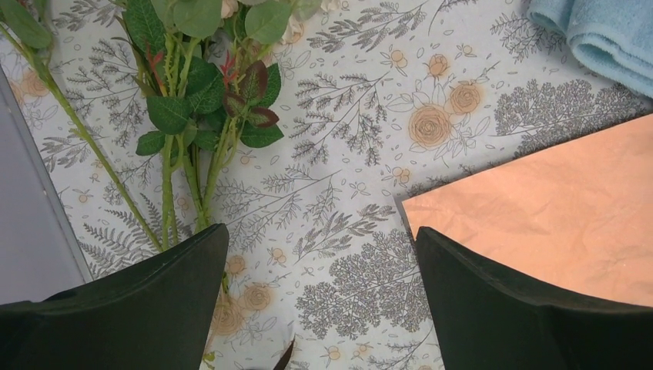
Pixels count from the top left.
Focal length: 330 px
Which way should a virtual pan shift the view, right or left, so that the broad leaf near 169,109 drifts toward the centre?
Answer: left
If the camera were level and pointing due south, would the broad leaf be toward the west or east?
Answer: east
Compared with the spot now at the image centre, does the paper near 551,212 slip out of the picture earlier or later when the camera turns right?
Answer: later
